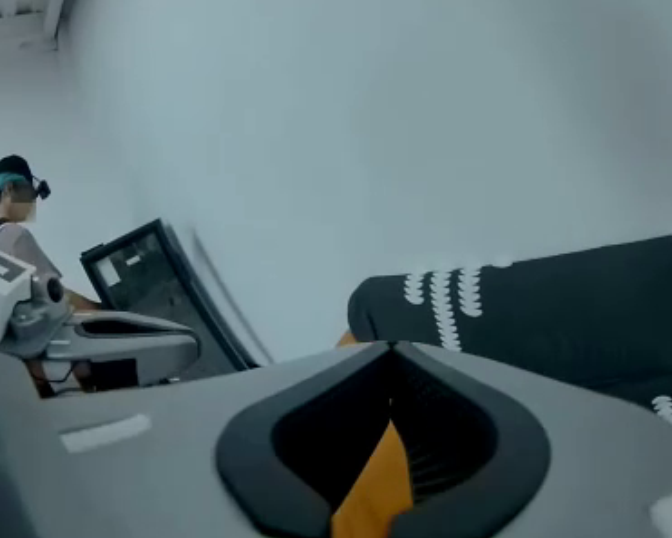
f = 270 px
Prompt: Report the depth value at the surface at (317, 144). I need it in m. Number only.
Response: 0.611

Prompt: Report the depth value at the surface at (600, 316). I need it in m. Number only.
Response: 0.382

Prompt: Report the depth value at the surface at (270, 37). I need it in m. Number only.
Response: 0.519

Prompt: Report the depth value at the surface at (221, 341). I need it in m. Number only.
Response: 1.205

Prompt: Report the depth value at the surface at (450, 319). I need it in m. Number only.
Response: 0.570

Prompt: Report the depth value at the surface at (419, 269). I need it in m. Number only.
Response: 0.651

